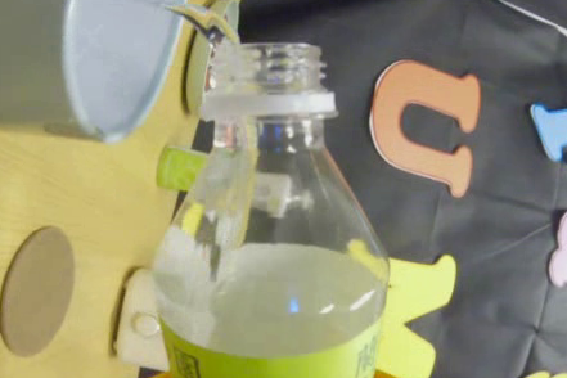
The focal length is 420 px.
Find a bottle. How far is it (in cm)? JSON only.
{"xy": [270, 268], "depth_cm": 8.7}
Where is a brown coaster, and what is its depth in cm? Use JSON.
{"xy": [36, 293], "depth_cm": 29.2}
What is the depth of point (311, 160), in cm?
9.5
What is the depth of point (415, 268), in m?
0.838
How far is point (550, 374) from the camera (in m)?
0.879
